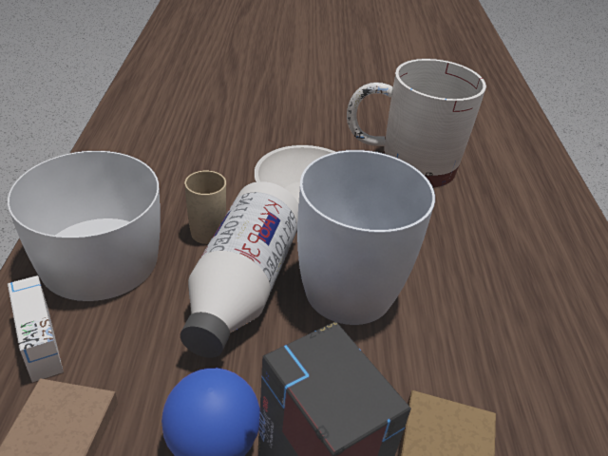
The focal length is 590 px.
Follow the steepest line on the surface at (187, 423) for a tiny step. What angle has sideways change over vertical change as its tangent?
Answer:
Approximately 46 degrees
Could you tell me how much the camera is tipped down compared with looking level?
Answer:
Approximately 40 degrees
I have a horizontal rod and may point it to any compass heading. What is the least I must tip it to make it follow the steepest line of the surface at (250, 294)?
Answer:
Approximately 61 degrees
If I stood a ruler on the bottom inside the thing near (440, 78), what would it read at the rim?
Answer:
Approximately 93 millimetres
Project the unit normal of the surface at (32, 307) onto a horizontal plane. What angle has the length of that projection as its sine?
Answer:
Approximately 0 degrees
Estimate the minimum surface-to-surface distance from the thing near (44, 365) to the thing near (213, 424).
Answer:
Approximately 86 millimetres
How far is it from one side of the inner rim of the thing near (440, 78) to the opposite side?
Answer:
Approximately 79 millimetres
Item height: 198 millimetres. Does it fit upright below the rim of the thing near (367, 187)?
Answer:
No
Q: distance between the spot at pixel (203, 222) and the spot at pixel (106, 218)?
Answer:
Approximately 91 millimetres
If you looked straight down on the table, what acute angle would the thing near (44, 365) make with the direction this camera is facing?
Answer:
Approximately 31 degrees
